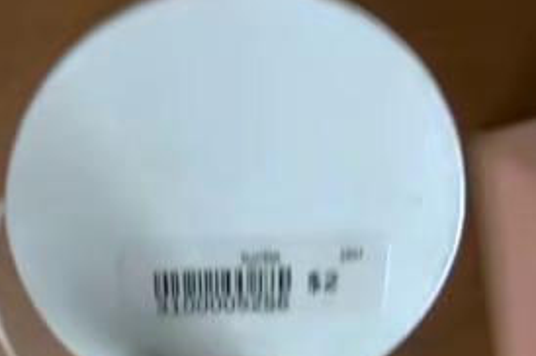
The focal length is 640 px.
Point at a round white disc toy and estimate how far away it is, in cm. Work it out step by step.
Location: (235, 163)
Opposite edges: (7, 184), (464, 197)
Size in pixels = √((464 - 7)² + (197 - 184)²) = 457 px
Actual size ≈ 5.4 cm
Distance from the camera = focal length · actual size / size in pixels = 640 · 5.4 / 457 = 7.6 cm
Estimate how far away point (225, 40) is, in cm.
7.0
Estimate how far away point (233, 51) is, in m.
0.07
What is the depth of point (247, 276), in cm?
7.7
